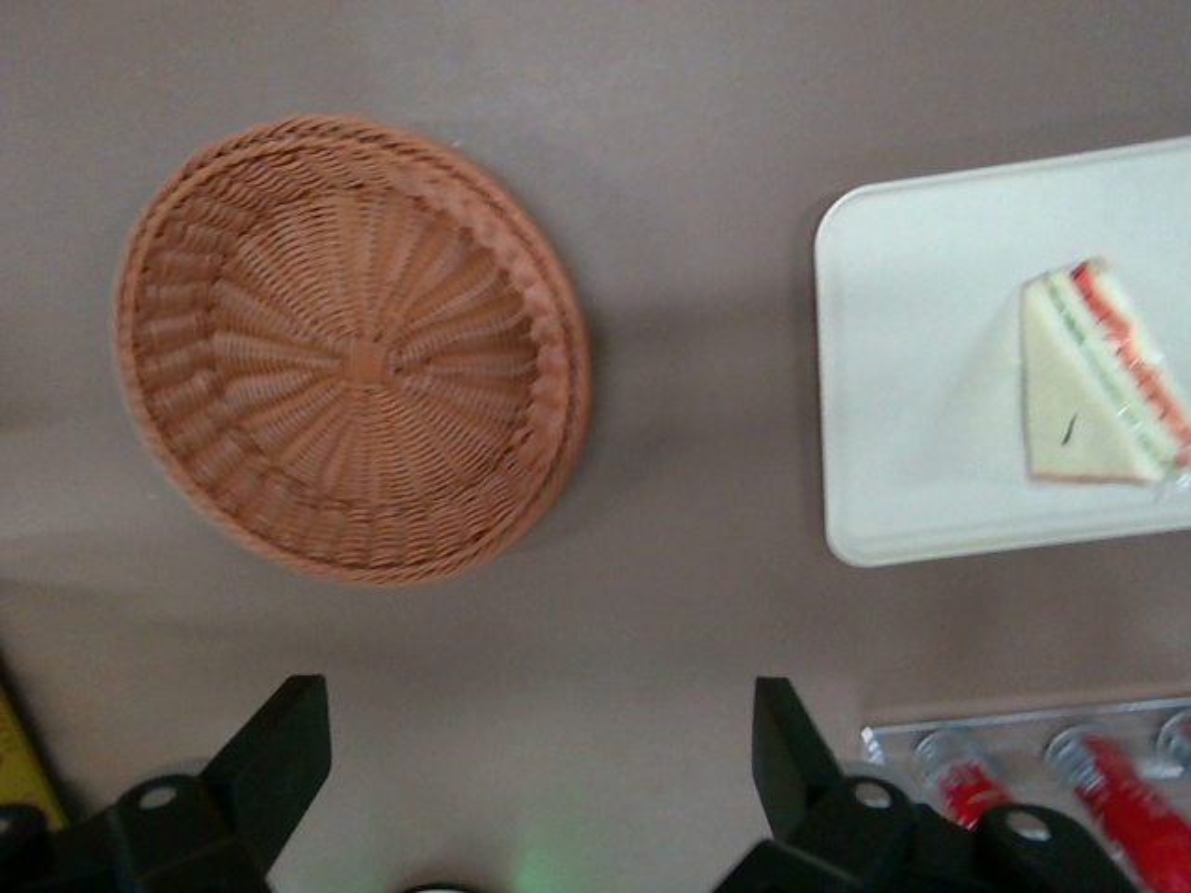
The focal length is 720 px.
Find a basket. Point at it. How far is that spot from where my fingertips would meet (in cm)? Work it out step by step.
Where the fingertips would meet: at (547, 687), depth ≈ 16.3 cm
Basket: at (354, 343), depth ≈ 47.7 cm
Forward = object depth − fingertip depth = 47.7 − 16.3 = 31.4 cm
Right of the fingertips ≈ -15.1 cm
Down from the fingertips ≈ -12.7 cm
Distance = √(forward² + right² + down²) = √(31.4² + (-15.1)² + (-12.7)²) = 37.1 cm
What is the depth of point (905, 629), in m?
0.56
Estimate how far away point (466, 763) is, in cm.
61.7
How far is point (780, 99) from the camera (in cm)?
43.4
